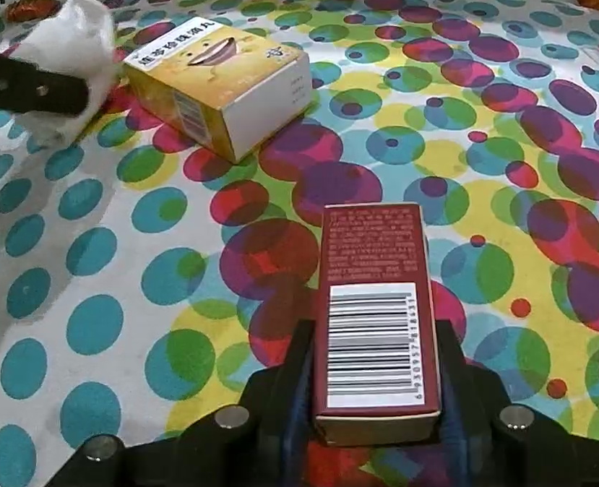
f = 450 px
How distant is the spot at column 92, row 9 from the spot at column 449, row 306?
A. 5.0 inches B. 2.8 inches C. 1.6 inches D. 9.0 inches
D. 9.0 inches
Of the spot at column 273, row 383 and the spot at column 449, row 306, which is a longer way from the camera?
A. the spot at column 449, row 306 B. the spot at column 273, row 383
A. the spot at column 449, row 306
Find the difference in distance from the camera, the spot at column 214, row 173 versus the spot at column 486, row 390.
A. 7.1 inches B. 12.3 inches C. 4.1 inches D. 2.3 inches
C. 4.1 inches
What's the camera depth reading for the spot at column 384, row 24?
A. 9.8 inches B. 6.8 inches C. 20.1 inches D. 14.0 inches
A. 9.8 inches
Depth estimate for the spot at column 378, row 409, please.
A. 2.5 inches B. 1.8 inches C. 1.2 inches D. 3.5 inches
D. 3.5 inches
please estimate depth for the spot at column 92, row 9
A. 33.3 inches B. 12.7 inches C. 20.6 inches D. 7.9 inches
D. 7.9 inches
